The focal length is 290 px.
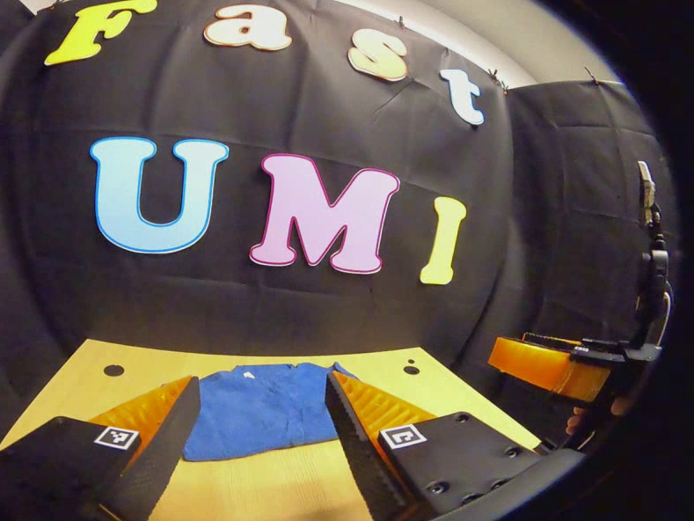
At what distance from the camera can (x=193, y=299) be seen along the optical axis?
643mm

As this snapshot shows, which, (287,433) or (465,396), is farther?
(465,396)

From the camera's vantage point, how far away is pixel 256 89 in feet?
1.867

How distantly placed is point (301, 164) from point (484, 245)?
0.723 metres

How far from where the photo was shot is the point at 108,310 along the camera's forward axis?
555 mm

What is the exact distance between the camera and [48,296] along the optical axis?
1.494ft

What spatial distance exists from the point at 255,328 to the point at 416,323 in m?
0.531

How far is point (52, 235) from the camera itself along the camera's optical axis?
41.6 cm

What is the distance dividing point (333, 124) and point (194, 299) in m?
0.646

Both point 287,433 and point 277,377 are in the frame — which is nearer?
point 287,433

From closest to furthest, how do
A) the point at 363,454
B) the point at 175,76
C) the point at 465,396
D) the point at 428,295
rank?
the point at 363,454 < the point at 175,76 < the point at 465,396 < the point at 428,295

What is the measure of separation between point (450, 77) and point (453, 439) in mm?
1075

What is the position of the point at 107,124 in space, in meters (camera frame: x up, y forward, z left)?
(0.392, 0.417, 0.542)

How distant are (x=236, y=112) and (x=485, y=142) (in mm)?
841

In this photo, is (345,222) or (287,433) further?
(345,222)

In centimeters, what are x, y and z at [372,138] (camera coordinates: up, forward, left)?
(37.6, 71.8, -9.2)

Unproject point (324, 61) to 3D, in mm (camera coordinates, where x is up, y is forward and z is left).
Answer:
(633, 611, 8)

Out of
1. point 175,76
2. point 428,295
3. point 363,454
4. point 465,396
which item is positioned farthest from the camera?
point 428,295

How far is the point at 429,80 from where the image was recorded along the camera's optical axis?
72.4 cm

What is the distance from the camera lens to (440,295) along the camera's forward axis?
0.928m

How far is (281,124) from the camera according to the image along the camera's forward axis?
0.620m

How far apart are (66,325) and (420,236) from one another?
3.720ft

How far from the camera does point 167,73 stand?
1.480 ft
